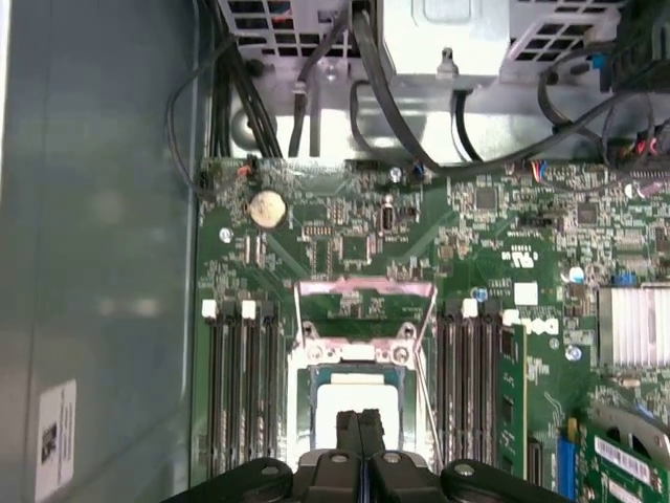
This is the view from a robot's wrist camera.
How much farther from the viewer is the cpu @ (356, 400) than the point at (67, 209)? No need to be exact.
10 cm
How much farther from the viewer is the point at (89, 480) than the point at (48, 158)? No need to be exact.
2 cm
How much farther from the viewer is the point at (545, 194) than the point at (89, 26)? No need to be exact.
11 cm
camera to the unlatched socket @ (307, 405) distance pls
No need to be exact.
23 cm
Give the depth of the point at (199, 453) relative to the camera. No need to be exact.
22 cm
